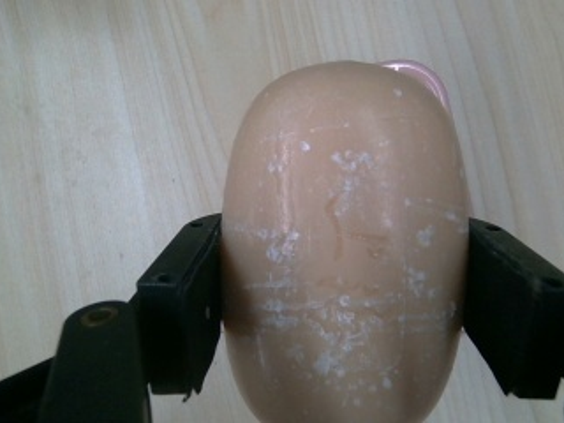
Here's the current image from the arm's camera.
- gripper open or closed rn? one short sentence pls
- The gripper is closed on an object, with its jaws held apart by it.
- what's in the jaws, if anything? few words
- tan rounded oblong with white scuffs
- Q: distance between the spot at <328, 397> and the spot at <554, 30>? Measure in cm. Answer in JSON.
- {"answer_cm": 22.9}
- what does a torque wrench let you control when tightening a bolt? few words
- how much torque is applied
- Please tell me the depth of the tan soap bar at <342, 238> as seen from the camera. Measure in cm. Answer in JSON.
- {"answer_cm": 7.0}
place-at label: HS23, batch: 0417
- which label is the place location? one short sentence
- The place location is labelled HS23.
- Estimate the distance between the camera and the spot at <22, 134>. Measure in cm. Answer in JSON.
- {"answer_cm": 20.2}
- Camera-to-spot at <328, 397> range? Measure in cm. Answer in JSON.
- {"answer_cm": 7.0}
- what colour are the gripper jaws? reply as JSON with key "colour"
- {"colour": "black"}
